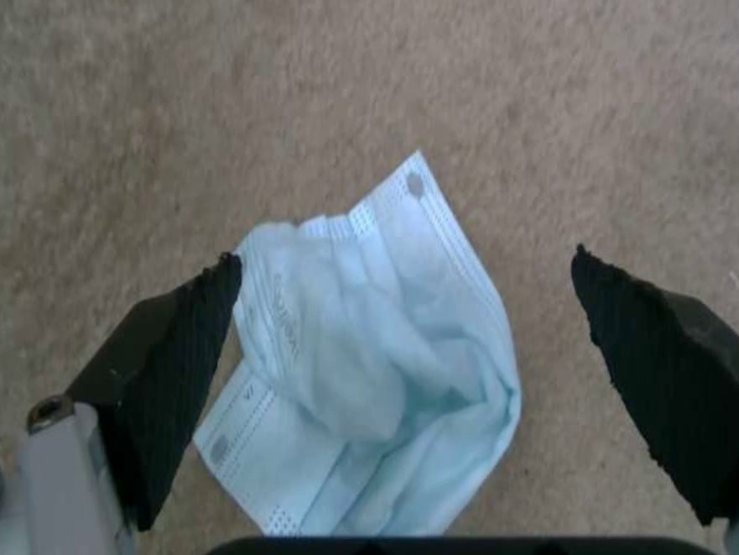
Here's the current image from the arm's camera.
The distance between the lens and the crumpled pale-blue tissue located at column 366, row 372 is 128 millimeters.
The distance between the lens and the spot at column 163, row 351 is 80 millimeters.
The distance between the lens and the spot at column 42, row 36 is 152 millimeters.
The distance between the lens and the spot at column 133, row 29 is 156 millimeters.
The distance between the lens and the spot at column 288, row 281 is 134 millimeters.
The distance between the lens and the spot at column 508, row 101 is 166 millimeters.
